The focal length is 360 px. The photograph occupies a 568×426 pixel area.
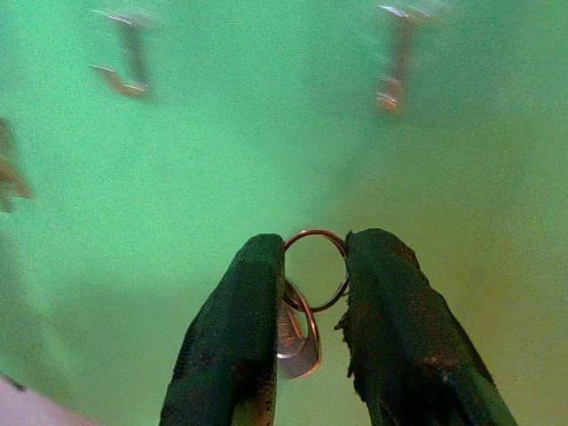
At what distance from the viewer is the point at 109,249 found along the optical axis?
17.5cm

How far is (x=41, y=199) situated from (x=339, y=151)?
0.15 m

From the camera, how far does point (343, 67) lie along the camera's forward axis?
0.10 m

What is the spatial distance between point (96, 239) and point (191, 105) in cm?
9.1

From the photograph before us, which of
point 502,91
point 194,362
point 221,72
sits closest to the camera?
point 194,362

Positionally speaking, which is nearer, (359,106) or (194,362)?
(194,362)

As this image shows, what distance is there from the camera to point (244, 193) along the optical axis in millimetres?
134

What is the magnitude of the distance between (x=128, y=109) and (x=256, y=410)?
115mm

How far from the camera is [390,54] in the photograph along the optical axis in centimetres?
9.7

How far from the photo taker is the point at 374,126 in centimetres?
10.8

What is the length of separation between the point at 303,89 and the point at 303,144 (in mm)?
17

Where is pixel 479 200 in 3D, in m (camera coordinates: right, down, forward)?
(0.057, -0.003, 0.104)

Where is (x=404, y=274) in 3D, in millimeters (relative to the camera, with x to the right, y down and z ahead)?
(25, 13, 74)

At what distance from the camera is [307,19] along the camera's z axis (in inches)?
4.02

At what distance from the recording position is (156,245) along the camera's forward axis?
164mm

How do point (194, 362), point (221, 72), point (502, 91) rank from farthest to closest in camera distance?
point (221, 72), point (502, 91), point (194, 362)

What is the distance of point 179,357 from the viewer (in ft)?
0.21

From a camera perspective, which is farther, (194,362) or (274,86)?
(274,86)

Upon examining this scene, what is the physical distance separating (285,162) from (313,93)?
0.03 metres

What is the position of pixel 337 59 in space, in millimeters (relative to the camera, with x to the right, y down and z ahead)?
(15, -43, 104)

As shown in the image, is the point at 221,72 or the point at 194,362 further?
the point at 221,72

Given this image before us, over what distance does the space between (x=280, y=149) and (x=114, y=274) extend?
0.382ft

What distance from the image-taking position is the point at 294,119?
11.6 cm
